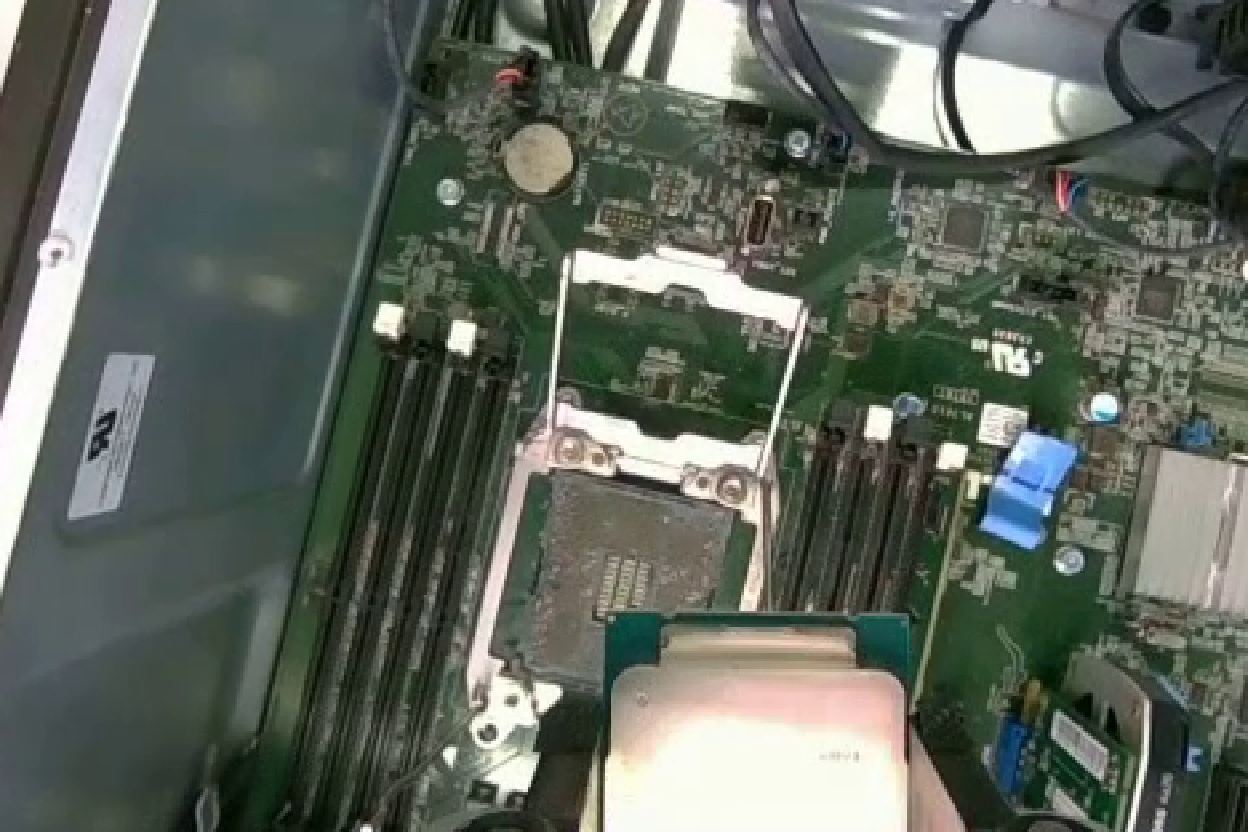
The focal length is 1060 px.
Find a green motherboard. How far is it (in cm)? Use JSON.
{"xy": [969, 318], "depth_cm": 30.2}
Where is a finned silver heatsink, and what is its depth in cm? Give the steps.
Location: (1217, 524)
Opposite edges: (1204, 609), (1232, 463)
Size in the image = √((1232 − 1204)² + (609 − 463)²) = 149 px
True size ≈ 4.1 cm
Distance = focal length × true size / size in the image = 1060 × 4.1 / 149 = 29.2 cm
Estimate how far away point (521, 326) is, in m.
0.302
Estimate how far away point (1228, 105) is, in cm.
30.3
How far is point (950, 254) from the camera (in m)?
0.303
